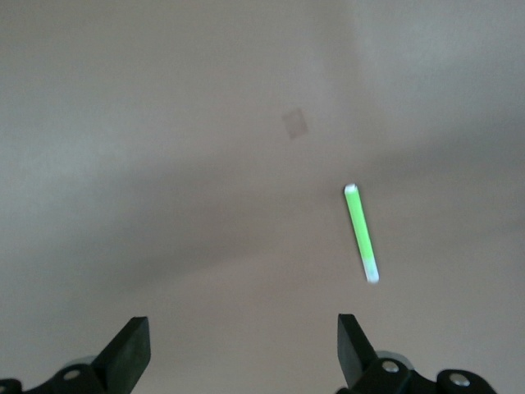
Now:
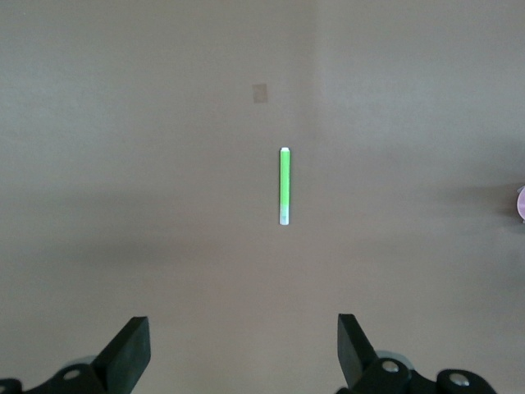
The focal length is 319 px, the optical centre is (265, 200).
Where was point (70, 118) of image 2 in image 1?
[71, 232]
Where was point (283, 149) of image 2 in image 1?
[348, 188]
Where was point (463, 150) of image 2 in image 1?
out of view
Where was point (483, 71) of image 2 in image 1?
out of view
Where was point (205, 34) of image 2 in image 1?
[198, 70]
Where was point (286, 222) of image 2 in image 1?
[376, 280]
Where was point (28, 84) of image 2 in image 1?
[10, 208]
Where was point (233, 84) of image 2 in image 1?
[256, 125]
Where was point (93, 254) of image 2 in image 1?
[154, 372]
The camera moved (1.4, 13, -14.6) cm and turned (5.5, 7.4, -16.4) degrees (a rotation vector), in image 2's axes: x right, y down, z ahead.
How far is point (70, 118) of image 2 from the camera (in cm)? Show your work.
Match in image 1: (71, 232)
Lens distortion: small
Corrected for the turn = (71, 232) rotated by (-5.5, -7.4, 16.4) degrees = (2, 199)
Parallax in y = 199 - 118 = 81 px
Pixels from centre = 199 - 200 = -1 px
Depth = (focal length * move down - pixels from centre * move ahead) / parallax = (319 * 13 - (-1) * (-14.6)) / 81 = (4147 - 14.6) / 81 = 4132.4 / 81 = 51.0 cm
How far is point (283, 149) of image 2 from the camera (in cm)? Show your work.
Match in image 1: (348, 188)
Lens distortion: small
Corrected for the turn = (348, 188) rotated by (-5.5, -7.4, 16.4) degrees = (302, 236)
Parallax in y = 236 - 149 = 87 px
Pixels from centre = 236 - 200 = 36 px
Depth = (focal length * move down - pixels from centre * move ahead) / parallax = (319 * 13 - 36 * (-14.6)) / 87 = (4147 - (-525.6)) / 87 = 4672.6 / 87 = 53.7 cm
